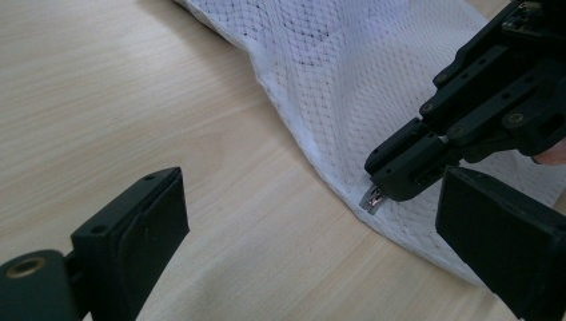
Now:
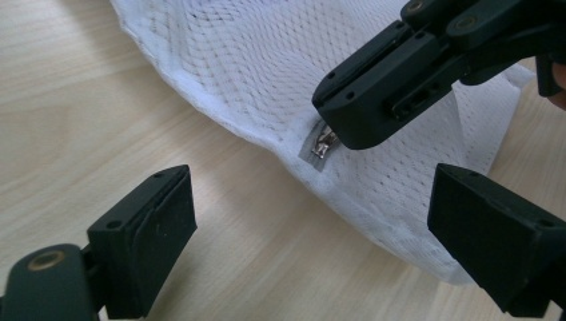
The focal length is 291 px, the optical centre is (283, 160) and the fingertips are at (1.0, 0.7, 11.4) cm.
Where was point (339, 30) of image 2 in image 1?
[409, 67]
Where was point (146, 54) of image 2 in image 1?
[271, 99]
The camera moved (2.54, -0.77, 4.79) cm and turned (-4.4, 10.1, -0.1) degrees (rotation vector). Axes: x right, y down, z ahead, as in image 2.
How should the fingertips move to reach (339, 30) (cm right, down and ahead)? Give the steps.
In image 1: (409, 67)
Lens distortion: small, but the parallax is too slight for a reliable depth
Depth ≈ 20.6 cm
Right of the camera = (x - centre x) × depth / focal length = (339 - 283) × 20.6 / 291 = 4.0 cm
Down from the camera = (y - centre y) × depth / focal length = (30 - 160) × 20.6 / 291 = -9.2 cm
Offset = (right, down, depth) - fingertips = (4.0, -9.2, 20.6) - (1.0, 0.7, 11.4) = (3.0, -9.9, 9.2) cm
Between the fingers? no
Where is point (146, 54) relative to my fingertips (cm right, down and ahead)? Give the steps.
In image 1: (271, 99)
Lens distortion: small
Without the rotation = (271, 99) rotated by (4.4, -10.1, 0.1) degrees = (218, 73)
Parallax in x = 218 - 146 = 72 px
Pixels from centre = 218 - 283 = -65 px
Depth = (focal length × move right - pixels from centre × move ahead) / parallax = (291 × 2.54 - (-65) × 4.79) / 72 = (739.14 - (-311.35)) / 72 = 1050.49 / 72 = 14.6 cm
Right of the camera = (x - centre x) × depth / focal length = (146 - 283) × 14.6 / 291 = -6.9 cm
Down from the camera = (y - centre y) × depth / focal length = (54 - 160) × 14.6 / 291 = -5.3 cm
Offset = (right, down, depth) - fingertips = (-6.9, -5.3, 14.6) - (1.0, 0.7, 11.4) = (-7.9, -6.0, 3.2) cm
Between the fingers? no
